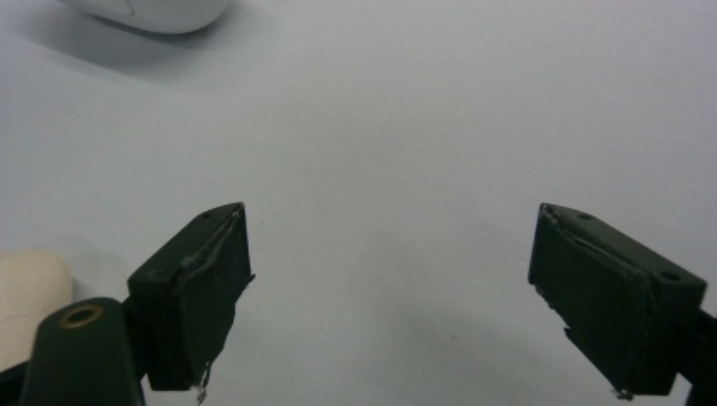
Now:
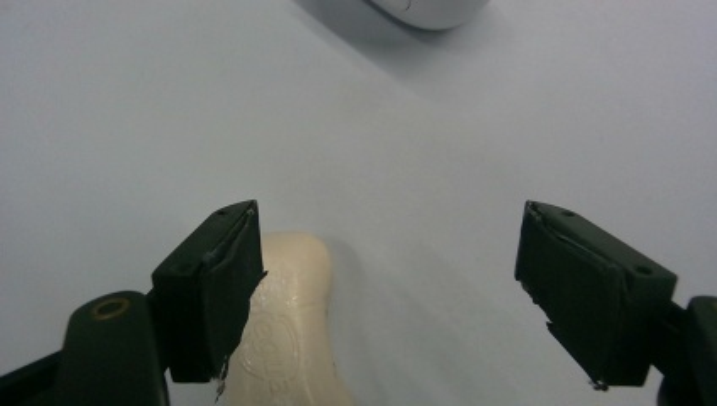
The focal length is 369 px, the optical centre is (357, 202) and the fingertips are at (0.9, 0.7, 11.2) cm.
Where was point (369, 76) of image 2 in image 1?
[126, 88]
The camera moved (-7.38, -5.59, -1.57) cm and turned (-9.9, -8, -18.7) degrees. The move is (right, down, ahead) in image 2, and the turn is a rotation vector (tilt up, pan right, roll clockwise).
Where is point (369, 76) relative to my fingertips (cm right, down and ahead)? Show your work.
Same point in image 1: (126, 88)
Lens distortion: small
With the camera's turn undone = (126, 88) rotated by (9.9, 8, 18.7) degrees = (234, -38)
Parallax in x = 234 - 369 = -135 px
Pixels from centre = 234 - 357 = -123 px
Depth = (focal length * move right - pixels from centre * move ahead) / parallax = (369 * (-7.38) - (-123) * (-1.57)) / (-135) = (-2723.22 - 193.11) / (-135) = -2916.33 / (-135) = 21.6 cm
Right of the camera = (x - centre x) * depth / focal length = (369 - 357) * 21.6 / 369 = 0.7 cm
Down from the camera = (y - centre y) * depth / focal length = (76 - 202) * 21.6 / 369 = -7.4 cm
Offset = (right, down, depth) - fingertips = (0.7, -7.4, 21.6) - (0.9, 0.7, 11.2) = (-0.2, -8.1, 10.4) cm
Is that point where the fingertips would close? no
